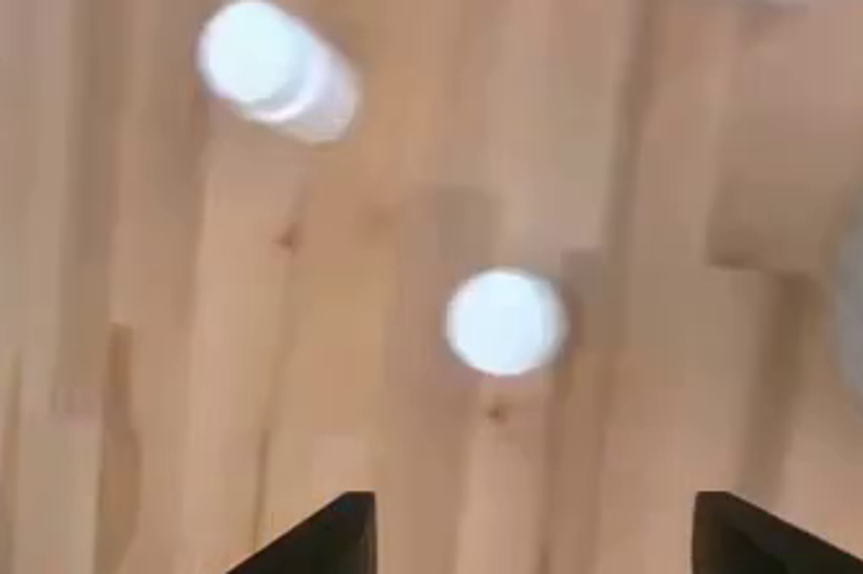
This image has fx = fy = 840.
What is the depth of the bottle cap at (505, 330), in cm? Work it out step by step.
Real size: about 3.7 cm
Endpoints: (505, 267), (505, 376)
Size in the image = 376 - 267 = 109 px
Depth = focal length * real size / size in the image = 840 * 3.7 / 109 = 28.5 cm
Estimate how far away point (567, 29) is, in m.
0.342
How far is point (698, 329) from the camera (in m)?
0.347
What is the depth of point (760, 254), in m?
0.338
